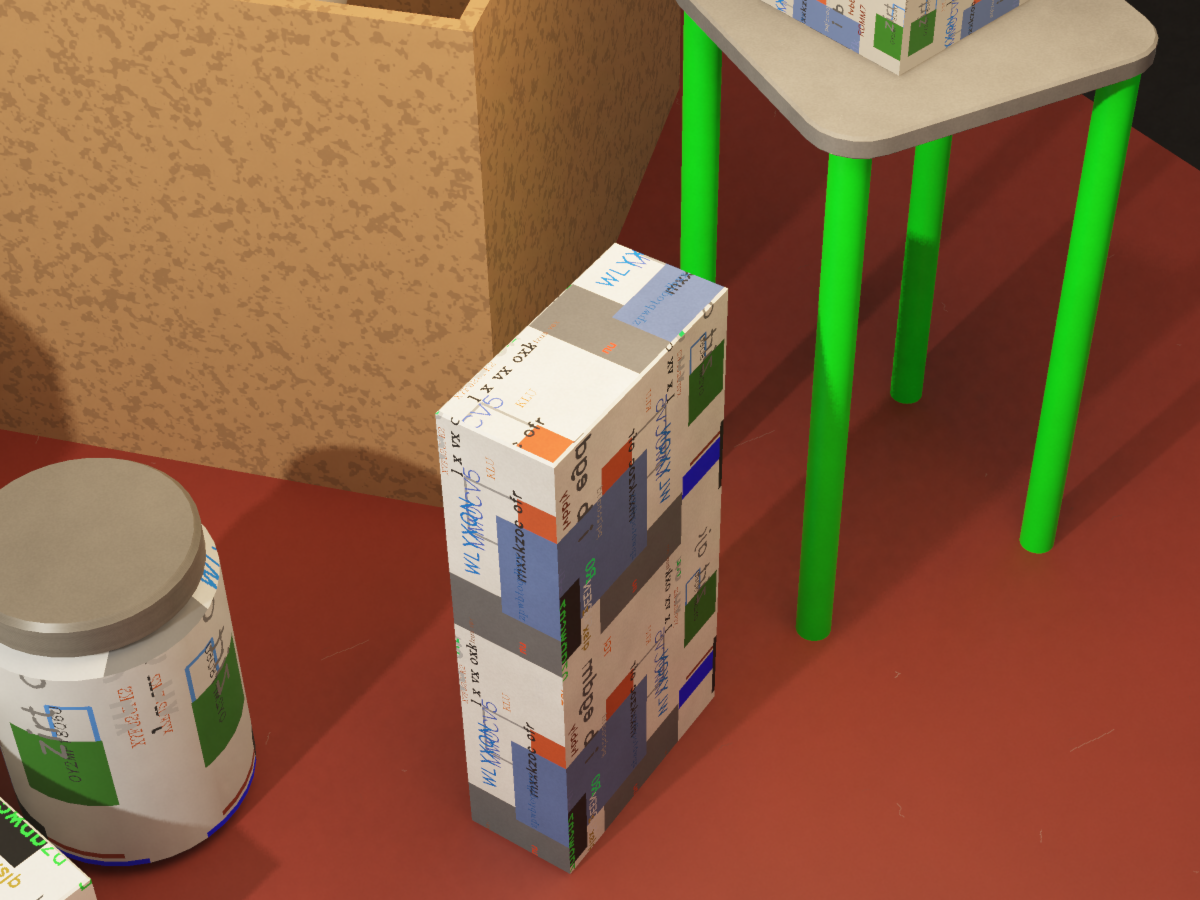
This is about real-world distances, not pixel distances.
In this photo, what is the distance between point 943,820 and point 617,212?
33.7 centimetres

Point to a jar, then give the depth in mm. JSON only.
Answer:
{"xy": [117, 664], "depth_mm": 661}

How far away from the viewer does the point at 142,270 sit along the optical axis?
0.805 metres

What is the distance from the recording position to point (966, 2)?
66.8 cm

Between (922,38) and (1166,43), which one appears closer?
(922,38)

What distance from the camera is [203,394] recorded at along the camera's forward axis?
0.842 meters

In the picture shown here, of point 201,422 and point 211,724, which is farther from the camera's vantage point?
point 201,422

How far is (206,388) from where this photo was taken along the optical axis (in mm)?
840

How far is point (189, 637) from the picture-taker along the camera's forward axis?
67.4cm

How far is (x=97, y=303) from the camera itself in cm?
82.3

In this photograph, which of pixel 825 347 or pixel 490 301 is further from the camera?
pixel 490 301

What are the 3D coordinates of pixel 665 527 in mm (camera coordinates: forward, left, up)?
(680, -20, -24)

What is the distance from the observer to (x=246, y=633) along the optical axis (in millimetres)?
806

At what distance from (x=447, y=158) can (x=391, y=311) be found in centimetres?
7.6

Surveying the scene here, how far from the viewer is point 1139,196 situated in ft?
3.243

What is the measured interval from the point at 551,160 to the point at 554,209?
0.96 inches

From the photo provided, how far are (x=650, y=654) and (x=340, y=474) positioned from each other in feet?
0.635

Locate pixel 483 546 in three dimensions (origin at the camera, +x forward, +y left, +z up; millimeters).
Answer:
(639, 34, -28)
